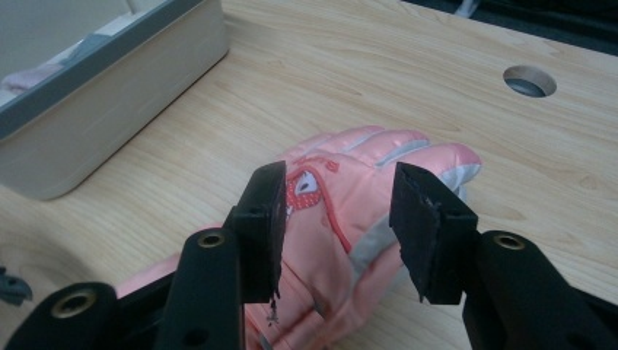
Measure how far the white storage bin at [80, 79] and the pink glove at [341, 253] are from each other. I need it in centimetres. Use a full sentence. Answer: The pink glove at [341, 253] lies at a distance from the white storage bin at [80, 79] of about 21.8 cm.
